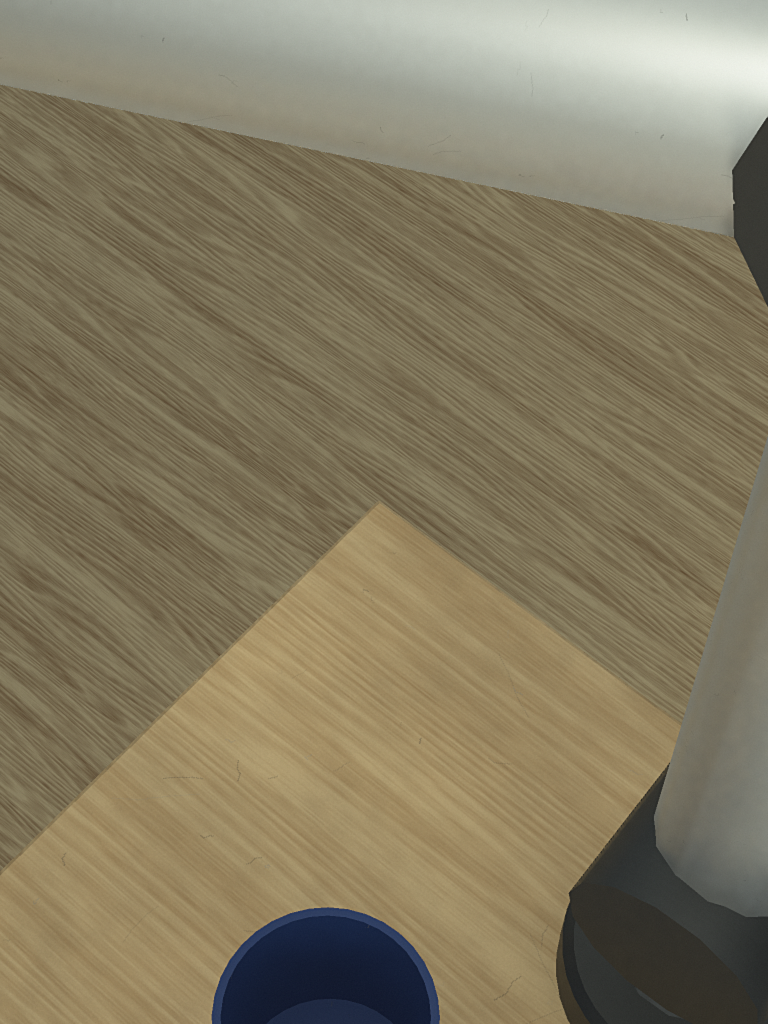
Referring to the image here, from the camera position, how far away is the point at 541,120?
0.373m

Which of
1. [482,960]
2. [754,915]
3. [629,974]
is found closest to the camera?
[754,915]

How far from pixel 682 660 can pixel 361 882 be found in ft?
3.589

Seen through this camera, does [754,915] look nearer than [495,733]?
Yes

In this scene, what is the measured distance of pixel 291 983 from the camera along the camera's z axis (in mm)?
736

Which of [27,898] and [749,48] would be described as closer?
[749,48]

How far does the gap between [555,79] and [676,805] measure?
0.990 ft

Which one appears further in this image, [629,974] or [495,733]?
[495,733]

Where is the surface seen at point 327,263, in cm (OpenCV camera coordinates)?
(-5.9, -26.1, 208.4)

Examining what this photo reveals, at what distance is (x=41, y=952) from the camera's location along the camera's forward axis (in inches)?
30.45

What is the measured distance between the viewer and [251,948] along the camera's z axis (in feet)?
2.225

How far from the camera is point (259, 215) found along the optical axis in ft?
6.945

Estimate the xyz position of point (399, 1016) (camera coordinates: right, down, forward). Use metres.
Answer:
(0.006, 0.188, 0.742)

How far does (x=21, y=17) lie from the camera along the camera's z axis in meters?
0.408

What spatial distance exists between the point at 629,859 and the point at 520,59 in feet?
1.133

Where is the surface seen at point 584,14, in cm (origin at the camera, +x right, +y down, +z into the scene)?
(3.7, -9.1, 36.5)

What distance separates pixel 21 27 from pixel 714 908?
363 mm

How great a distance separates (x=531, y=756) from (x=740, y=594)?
329 mm

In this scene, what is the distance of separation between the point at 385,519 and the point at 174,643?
3.271ft

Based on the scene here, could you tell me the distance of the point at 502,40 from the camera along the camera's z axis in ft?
1.215

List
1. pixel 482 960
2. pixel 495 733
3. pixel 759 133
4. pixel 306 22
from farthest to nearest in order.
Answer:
pixel 495 733 > pixel 482 960 > pixel 306 22 > pixel 759 133

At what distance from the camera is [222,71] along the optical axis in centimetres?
39.6

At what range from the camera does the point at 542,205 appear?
2.129 metres
